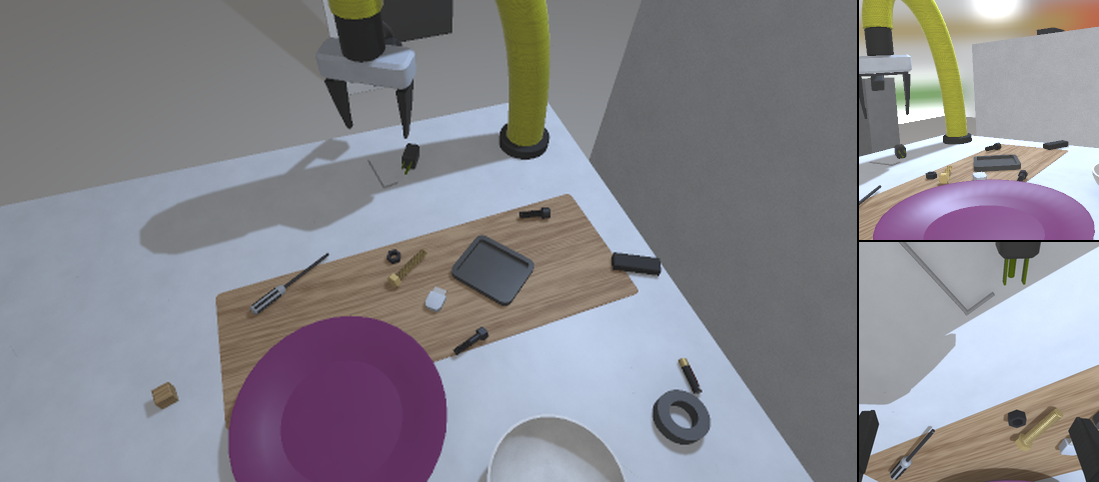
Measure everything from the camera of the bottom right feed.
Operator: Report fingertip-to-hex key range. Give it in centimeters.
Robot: 11.5 centimeters
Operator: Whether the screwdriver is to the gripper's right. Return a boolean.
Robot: false
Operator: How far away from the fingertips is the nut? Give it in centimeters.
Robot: 18.4 centimeters
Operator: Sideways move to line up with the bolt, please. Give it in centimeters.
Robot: right 8.7 centimeters
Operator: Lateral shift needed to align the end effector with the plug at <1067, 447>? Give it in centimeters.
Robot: right 13.4 centimeters
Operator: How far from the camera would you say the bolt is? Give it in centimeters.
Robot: 29.1 centimeters
